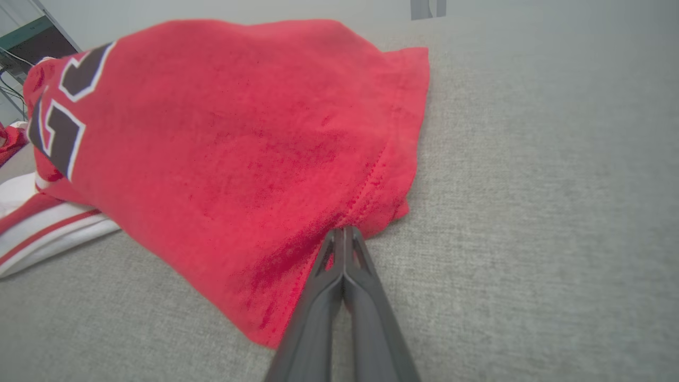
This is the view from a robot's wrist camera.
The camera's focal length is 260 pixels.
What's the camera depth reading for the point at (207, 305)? Roughly 11.1 cm from the viewpoint.
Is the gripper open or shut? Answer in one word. Shut
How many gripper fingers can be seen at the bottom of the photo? Two fingers
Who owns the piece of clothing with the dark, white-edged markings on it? I can't tell who owns it from a photo.
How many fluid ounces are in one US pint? 16 US fluid ounces
